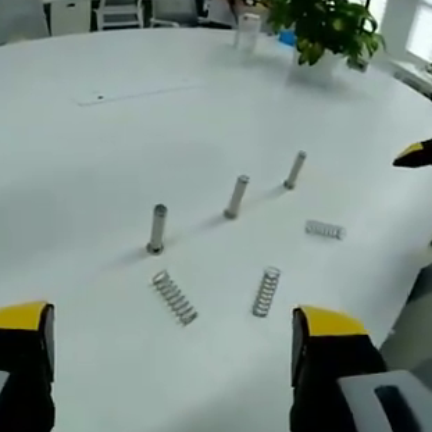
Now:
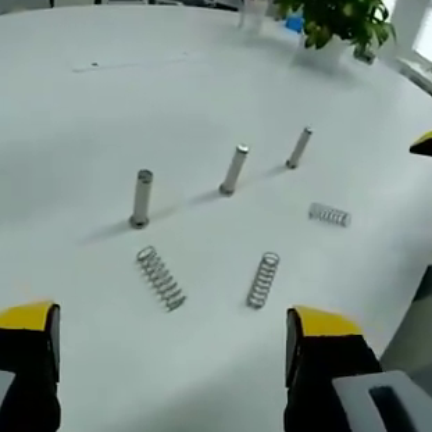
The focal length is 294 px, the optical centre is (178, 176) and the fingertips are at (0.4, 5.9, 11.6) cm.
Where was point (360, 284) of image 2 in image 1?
[354, 290]
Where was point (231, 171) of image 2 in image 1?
[234, 198]
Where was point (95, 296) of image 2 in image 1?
[114, 320]
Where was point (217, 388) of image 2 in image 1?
[227, 401]
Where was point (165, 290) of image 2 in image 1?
[179, 307]
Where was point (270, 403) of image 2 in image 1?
[275, 411]
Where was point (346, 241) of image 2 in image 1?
[341, 252]
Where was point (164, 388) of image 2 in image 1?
[179, 404]
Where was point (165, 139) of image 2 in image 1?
[172, 170]
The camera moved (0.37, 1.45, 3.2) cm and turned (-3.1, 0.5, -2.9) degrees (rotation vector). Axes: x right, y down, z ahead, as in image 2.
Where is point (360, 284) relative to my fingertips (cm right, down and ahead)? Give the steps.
In image 1: (354, 290)
Lens distortion: significant, but it mostly cancels in the depth
With the camera's turn undone = (354, 290) rotated by (3.1, -0.5, 2.9) degrees = (342, 280)
Disparity in x = 342 − 360 = -18 px
Pixels from centre = 342 − 178 = 164 px
Depth = (focal length × move right − pixels from centre × move ahead) / disparity = (294 × 0.37 − 164 × 3.2) / (-18) = (108.78 − 524.8) / (-18) = -416.02 / (-18) = 23.1 cm
Right of the camera ≈ 17.6 cm
Down from the camera ≈ 10.4 cm
Offset = (right, down, depth) − fingertips = (17.6, 10.4, 23.1) − (0.4, 5.9, 11.6) = (17.2, 4.5, 11.5) cm
Would the fingertips close on that exact spot? no
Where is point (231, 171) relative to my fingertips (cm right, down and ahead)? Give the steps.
In image 1: (234, 198)
Lens distortion: small
With the camera's turn undone = (234, 198) rotated by (3.1, -0.5, 2.9) degrees = (230, 185)
Disparity in y = 185 − 171 = 14 px
Pixels from centre = 185 − 176 = 9 px
Depth = (focal length × move down − pixels from centre × move ahead) / disparity = (294 × 1.45 − 9 × 3.2) / 14 = (426.3 − 28.8) / 14 = 397.5 / 14 = 28.4 cm
Right of the camera = (x − centre x) × depth / focal length = (231 − 178) × 28.4 / 294 = 5.1 cm
Down from the camera = (y − centre y) × depth / focal length = (171 − 176) × 28.4 / 294 = -0.5 cm
Offset = (right, down, depth) − fingertips = (5.1, -0.5, 28.4) − (0.4, 5.9, 11.6) = (4.7, -6.4, 16.8) cm
Would the fingertips close on that exact spot? no
